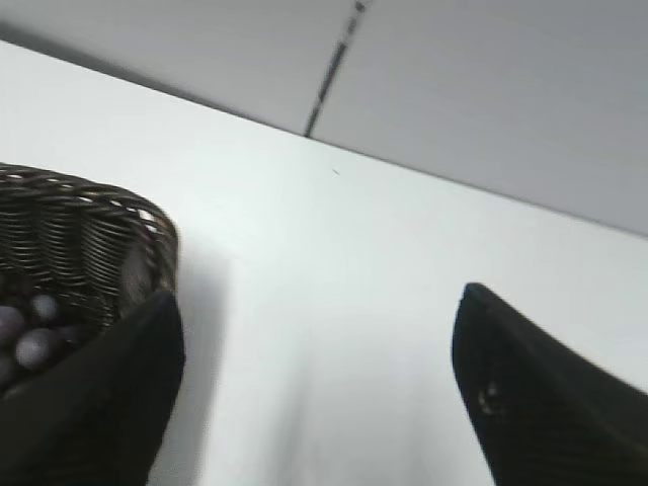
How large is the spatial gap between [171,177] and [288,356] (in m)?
0.149

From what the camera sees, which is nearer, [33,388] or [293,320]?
[33,388]

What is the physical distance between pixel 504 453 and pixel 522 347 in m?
0.023

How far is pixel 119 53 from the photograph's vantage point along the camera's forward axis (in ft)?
1.335

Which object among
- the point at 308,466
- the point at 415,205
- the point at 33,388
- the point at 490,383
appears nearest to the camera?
the point at 33,388

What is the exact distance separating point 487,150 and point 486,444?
31.5cm

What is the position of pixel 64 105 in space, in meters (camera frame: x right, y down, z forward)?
(-0.193, -0.087, 0.369)

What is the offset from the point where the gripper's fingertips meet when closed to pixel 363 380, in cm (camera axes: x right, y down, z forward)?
(2.5, 7.2, 19.0)

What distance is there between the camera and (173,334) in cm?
11.3

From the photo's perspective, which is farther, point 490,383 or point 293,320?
point 293,320

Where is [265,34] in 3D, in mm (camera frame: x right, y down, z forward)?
(-42, -133, 350)

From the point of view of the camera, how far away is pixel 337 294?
12.89 inches

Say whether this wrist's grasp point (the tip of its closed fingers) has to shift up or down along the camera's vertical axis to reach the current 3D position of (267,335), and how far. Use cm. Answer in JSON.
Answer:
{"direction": "down", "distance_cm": 4.5}

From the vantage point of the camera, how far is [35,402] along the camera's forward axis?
75 mm

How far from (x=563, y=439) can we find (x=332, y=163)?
303 mm

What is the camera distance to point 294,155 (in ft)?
1.197

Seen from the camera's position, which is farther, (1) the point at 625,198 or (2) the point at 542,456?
(1) the point at 625,198

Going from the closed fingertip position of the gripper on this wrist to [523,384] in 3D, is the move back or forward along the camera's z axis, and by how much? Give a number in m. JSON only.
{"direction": "back", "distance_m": 0.035}

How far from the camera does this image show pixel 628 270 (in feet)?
1.183

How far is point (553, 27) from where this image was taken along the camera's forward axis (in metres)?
0.305

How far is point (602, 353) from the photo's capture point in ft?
1.098

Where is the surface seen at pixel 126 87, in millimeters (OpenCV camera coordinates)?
(-151, -103, 377)

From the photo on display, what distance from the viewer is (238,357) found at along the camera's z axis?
307 millimetres

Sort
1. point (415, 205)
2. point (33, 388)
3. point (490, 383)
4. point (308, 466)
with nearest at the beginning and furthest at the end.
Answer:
point (33, 388), point (490, 383), point (308, 466), point (415, 205)

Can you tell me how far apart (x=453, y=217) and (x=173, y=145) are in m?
0.209

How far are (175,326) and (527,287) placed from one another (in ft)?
0.956

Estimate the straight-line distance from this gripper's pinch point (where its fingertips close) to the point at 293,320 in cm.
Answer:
20.1
